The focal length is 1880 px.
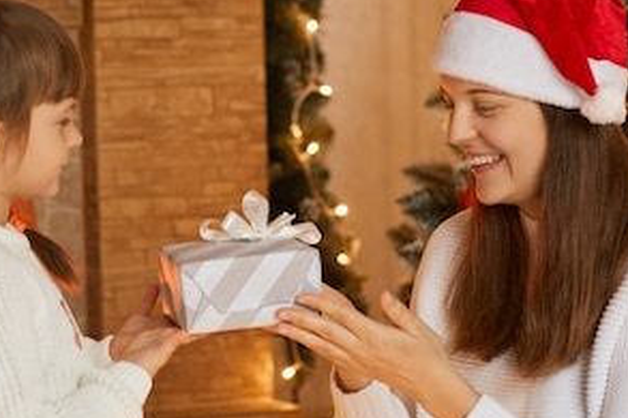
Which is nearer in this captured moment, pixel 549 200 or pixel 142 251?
pixel 549 200

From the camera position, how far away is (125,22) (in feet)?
13.3

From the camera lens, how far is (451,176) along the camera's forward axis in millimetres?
3772

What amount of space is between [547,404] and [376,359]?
0.86 ft

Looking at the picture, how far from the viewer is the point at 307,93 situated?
4.33m

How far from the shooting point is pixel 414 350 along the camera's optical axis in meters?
1.99

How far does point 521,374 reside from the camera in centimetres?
220

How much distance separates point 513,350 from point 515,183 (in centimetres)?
20

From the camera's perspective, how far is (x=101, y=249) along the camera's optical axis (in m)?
4.06

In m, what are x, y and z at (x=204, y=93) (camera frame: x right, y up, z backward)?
(-0.24, 0.25, -4.13)

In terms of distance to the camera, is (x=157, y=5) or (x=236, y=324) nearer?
(x=236, y=324)

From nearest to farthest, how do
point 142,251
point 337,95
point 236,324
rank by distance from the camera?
point 236,324 < point 142,251 < point 337,95

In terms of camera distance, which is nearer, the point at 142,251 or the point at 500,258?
the point at 500,258

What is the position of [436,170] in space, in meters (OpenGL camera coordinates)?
(0.24, 0.08, -3.74)

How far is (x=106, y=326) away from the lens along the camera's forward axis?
4050 mm

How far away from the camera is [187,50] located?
411 centimetres

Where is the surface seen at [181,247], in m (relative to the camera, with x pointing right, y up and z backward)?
(-0.15, -0.04, -2.12)

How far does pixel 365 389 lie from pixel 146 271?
1871 millimetres

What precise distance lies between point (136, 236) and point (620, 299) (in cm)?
210

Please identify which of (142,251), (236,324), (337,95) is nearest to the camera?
(236,324)

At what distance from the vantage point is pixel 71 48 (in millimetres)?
2114

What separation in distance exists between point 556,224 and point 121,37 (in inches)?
80.6

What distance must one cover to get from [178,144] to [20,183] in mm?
2030
